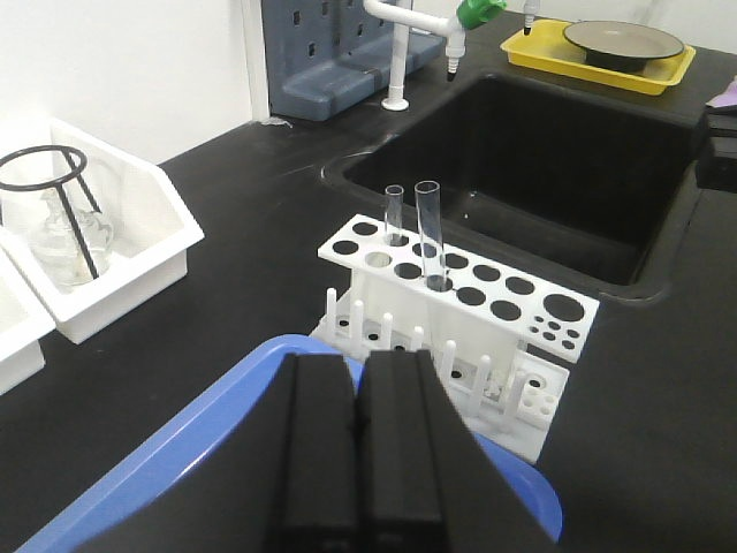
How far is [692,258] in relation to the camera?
2.102 ft

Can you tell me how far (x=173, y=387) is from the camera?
48.9cm

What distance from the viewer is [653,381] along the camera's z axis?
1.656 ft

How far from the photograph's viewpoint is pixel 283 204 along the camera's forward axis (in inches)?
28.43

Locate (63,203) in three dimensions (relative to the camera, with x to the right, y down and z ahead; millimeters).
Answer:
(-256, -44, 518)

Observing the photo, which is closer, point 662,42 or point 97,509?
point 97,509

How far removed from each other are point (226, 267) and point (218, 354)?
0.415 feet

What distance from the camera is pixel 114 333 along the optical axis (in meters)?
0.538

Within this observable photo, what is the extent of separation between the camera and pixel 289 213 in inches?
27.89

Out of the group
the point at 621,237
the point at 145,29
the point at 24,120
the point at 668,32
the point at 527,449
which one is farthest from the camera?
the point at 668,32

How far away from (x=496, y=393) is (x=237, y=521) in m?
0.423

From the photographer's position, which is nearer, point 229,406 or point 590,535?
point 590,535

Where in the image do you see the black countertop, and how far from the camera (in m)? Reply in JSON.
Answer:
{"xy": [219, 333], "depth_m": 0.541}

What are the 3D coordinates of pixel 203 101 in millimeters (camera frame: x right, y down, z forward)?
(-207, -214, 816)

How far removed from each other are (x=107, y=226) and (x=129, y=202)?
0.035 m

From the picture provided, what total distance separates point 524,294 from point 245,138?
541mm

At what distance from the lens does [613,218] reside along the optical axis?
40.21 inches

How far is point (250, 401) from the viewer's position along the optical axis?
466 mm
